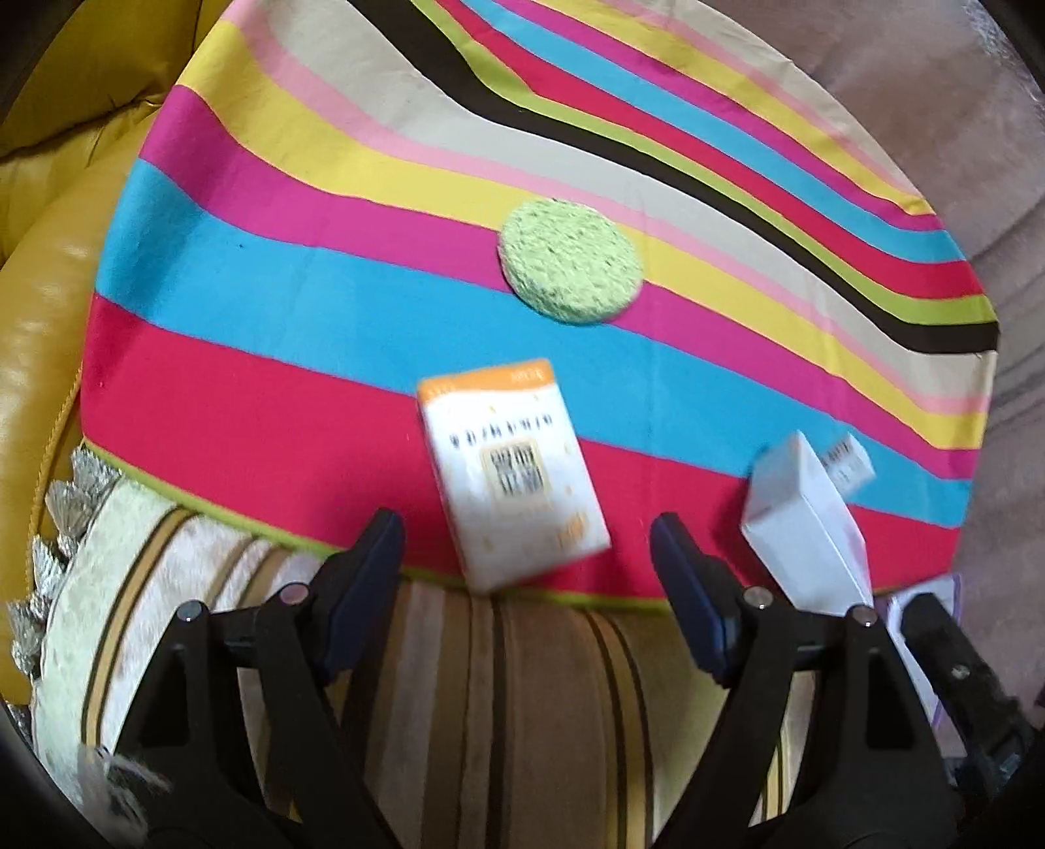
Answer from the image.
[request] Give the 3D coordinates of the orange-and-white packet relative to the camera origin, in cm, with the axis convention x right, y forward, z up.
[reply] (-0.2, 12.6, -3.0)
